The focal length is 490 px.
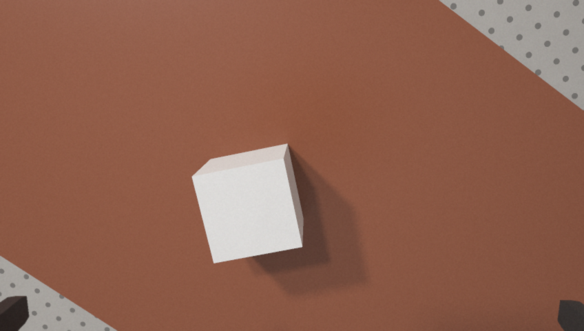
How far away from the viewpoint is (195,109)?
0.703 feet

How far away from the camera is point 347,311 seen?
231 millimetres

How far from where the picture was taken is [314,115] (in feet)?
0.699

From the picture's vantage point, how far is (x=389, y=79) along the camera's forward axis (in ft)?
0.685

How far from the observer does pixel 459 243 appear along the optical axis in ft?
0.730

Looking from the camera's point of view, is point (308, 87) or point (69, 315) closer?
point (308, 87)

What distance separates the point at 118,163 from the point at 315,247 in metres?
0.098

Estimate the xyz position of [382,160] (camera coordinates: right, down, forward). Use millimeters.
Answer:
(40, -2, 216)

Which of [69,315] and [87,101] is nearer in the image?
[87,101]

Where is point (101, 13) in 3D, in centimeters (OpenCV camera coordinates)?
(-8.1, -6.5, 20.8)

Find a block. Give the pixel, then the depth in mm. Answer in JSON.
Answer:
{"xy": [250, 203], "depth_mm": 185}

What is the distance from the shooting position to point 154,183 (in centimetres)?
22.2

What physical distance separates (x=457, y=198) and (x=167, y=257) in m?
0.137

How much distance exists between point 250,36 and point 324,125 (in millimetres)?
50

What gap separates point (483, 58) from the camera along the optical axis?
206 mm

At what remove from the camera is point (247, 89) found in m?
0.212
